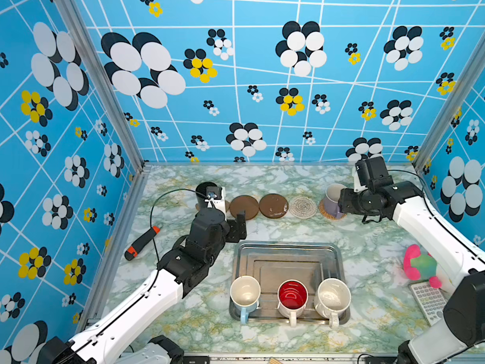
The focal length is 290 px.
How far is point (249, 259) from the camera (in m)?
0.959
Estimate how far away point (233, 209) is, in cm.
108.0
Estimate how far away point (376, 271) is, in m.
0.929
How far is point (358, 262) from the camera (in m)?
0.950
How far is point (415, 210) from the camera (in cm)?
55.7
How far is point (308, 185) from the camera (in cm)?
115.8
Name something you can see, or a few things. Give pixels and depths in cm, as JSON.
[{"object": "red inside mug", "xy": [293, 294], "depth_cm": 86.4}, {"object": "scratched brown round coaster", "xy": [273, 205], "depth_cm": 108.4}, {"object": "white mug blue handle", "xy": [246, 290], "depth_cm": 87.1}, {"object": "white mug", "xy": [333, 297], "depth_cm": 86.5}]
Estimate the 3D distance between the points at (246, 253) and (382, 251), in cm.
45.3
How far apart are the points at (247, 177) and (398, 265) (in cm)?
62.9
